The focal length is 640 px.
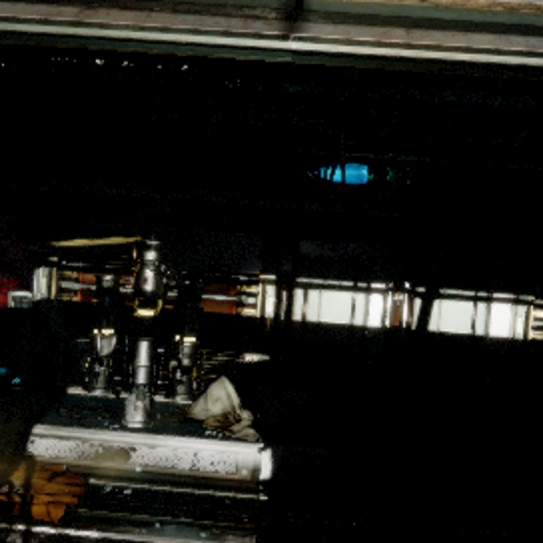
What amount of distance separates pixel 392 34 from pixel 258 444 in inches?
269

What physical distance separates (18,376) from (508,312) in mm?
7911

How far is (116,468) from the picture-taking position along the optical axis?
755cm

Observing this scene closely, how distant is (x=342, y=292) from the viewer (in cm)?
968

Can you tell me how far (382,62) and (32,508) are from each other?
6002 millimetres

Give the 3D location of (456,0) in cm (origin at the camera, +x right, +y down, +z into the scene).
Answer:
(51, -75, 178)

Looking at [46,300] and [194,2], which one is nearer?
[194,2]

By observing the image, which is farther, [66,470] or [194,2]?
[66,470]

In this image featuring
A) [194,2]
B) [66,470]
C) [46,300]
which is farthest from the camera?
[46,300]

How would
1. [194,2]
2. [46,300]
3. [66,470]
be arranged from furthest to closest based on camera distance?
[46,300] → [66,470] → [194,2]

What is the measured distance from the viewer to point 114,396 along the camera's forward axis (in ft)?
31.8

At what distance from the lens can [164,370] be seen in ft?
31.8

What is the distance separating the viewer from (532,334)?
9648 mm

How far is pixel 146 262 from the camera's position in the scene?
8.14 meters

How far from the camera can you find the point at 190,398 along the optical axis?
8.17 m

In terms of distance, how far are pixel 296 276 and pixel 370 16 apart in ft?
26.4

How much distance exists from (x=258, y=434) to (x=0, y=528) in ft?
10.9

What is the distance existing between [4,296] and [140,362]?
14.9 ft

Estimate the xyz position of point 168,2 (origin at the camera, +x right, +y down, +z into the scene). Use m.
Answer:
(-0.28, -0.72, 1.70)

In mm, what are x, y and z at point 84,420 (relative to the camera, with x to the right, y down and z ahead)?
(-2424, 1917, 8179)

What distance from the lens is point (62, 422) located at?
8070 mm

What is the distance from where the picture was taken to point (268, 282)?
380 inches
